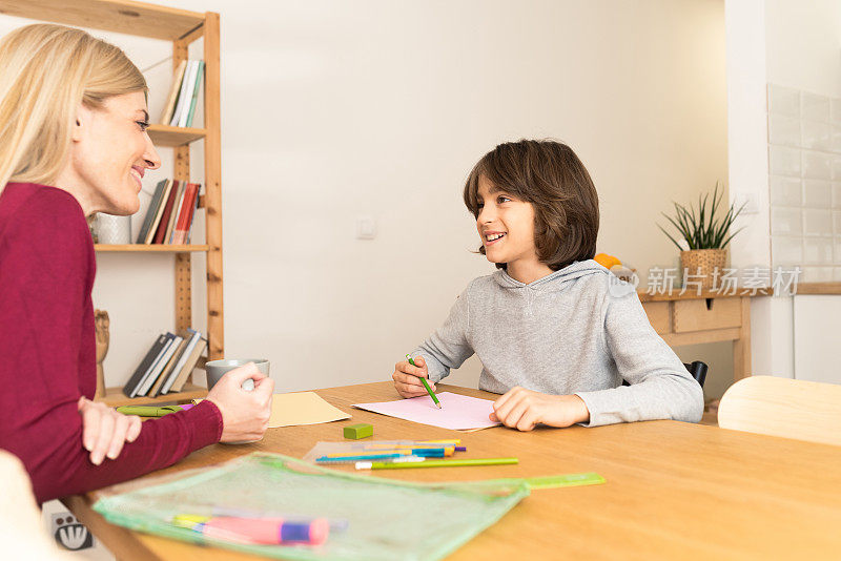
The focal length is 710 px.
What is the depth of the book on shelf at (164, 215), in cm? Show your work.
Endpoints: (177, 180), (156, 244)
Actual size ≈ 21.7 cm
Size in the image = √((177 − 156)² + (244 − 180)²) = 67 px
Distance = focal length × actual size / size in the image = 710 × 21.7 / 67 = 230.0 cm
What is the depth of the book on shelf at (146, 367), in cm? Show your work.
Endpoints: (165, 333), (126, 396)
Actual size ≈ 24.0 cm
Size in the image = √((165 − 126)² + (396 − 333)²) = 74 px
Distance = focal length × actual size / size in the image = 710 × 24.0 / 74 = 230.3 cm
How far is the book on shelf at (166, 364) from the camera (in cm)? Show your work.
Endpoints: (182, 337), (149, 397)
Actual size ≈ 22.2 cm
Size in the image = √((182 − 149)² + (397 − 337)²) = 68 px
Distance = focal length × actual size / size in the image = 710 × 22.2 / 68 = 231.8 cm
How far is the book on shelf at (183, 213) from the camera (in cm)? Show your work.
Endpoints: (194, 183), (177, 244)
Actual size ≈ 21.0 cm
Size in the image = √((194 − 177)² + (244 − 183)²) = 63 px
Distance = focal length × actual size / size in the image = 710 × 21.0 / 63 = 236.7 cm
